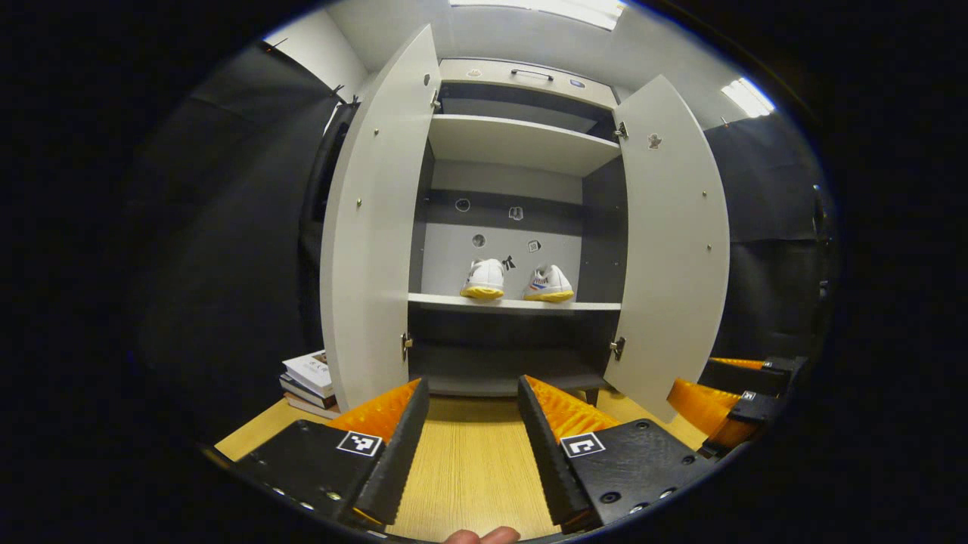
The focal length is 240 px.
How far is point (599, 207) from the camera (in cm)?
58.1
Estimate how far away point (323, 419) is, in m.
0.36
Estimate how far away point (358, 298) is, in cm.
23.2
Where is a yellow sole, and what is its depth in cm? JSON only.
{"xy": [488, 293], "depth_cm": 40.6}
